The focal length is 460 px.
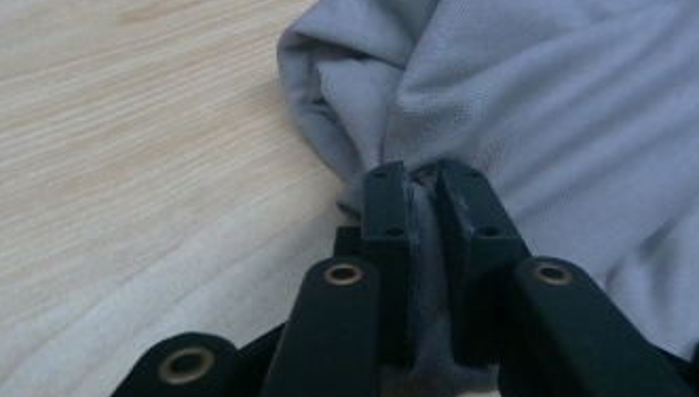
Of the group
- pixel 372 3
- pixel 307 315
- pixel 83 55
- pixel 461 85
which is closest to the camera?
pixel 307 315

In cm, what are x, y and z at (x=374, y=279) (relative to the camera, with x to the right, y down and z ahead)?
(0.4, 1.3, 7.1)

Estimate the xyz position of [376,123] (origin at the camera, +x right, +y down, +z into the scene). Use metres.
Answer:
(0.007, -0.019, 0.115)

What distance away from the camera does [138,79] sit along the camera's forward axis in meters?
0.156

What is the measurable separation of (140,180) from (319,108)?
2.23 inches

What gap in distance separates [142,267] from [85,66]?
0.079 metres

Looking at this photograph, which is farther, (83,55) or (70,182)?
(83,55)

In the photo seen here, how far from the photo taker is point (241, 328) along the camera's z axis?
117 millimetres

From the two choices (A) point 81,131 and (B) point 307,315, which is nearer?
(B) point 307,315

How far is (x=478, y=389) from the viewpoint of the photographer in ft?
0.287

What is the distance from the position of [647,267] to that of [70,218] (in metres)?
0.153

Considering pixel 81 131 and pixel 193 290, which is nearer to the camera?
pixel 193 290

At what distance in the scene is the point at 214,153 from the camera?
14.2 cm

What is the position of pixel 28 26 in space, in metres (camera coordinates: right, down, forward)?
(-0.114, -0.061, 0.168)

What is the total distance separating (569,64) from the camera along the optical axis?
11.7 cm

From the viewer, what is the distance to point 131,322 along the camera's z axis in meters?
0.119

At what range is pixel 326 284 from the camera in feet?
0.232

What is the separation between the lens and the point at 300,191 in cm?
13.6

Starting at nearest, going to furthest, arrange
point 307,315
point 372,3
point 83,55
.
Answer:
point 307,315 < point 372,3 < point 83,55

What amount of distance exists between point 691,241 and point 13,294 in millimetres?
172

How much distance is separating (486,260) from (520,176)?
0.128 feet

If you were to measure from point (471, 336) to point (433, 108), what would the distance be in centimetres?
4.9

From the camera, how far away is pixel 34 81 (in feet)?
0.511
